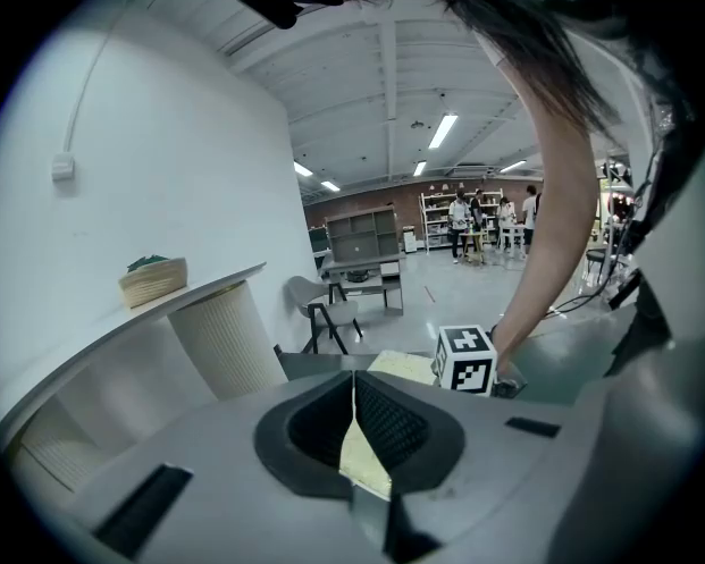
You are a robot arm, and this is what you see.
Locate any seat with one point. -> 315,293
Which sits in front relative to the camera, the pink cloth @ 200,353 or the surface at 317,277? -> I can't see the pink cloth here.
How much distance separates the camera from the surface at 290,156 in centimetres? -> 167 centimetres
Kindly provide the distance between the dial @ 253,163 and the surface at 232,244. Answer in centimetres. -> I can't find the dial in this picture.
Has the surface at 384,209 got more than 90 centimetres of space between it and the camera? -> Yes
